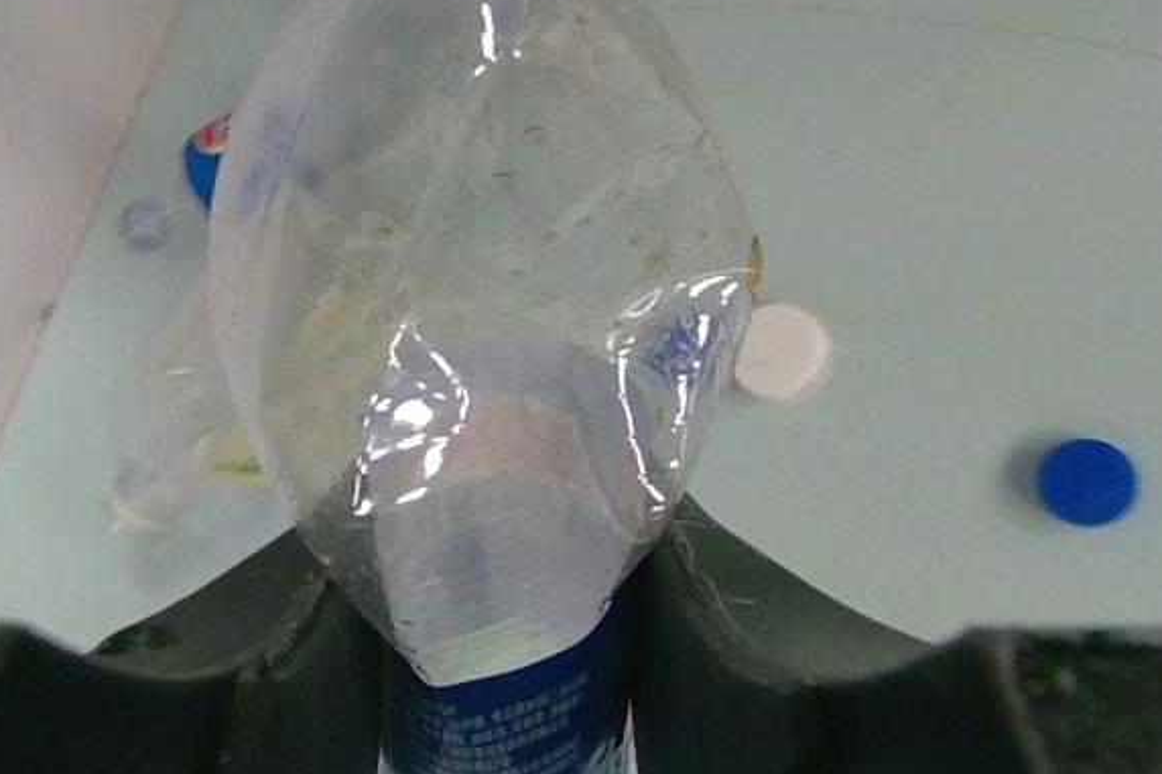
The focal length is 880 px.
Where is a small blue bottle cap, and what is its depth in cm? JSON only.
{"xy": [1089, 484], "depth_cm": 29.5}
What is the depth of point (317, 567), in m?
0.092
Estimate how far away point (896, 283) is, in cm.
34.6
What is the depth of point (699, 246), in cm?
9.6
